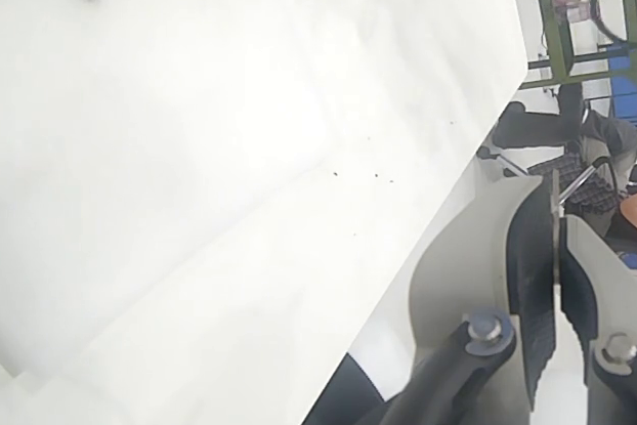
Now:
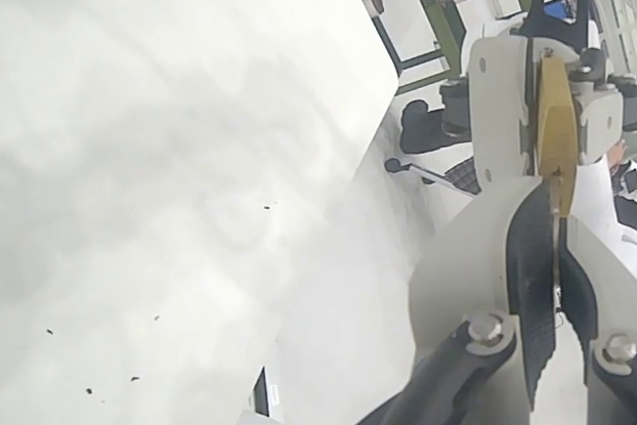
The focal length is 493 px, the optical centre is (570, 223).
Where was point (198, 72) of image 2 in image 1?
[432, 24]
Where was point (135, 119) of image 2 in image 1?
[404, 41]
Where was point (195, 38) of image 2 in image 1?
[433, 4]
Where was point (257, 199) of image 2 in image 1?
[445, 111]
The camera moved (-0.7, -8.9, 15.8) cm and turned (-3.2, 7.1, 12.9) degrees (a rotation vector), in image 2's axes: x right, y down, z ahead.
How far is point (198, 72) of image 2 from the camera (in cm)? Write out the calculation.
Same point in image 1: (432, 24)
Lens distortion: too large to triangulate
Depth ≈ 30.3 cm
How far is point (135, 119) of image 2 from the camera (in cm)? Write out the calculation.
Same point in image 1: (404, 41)
Lens distortion: too large to triangulate
Depth ≈ 24.9 cm
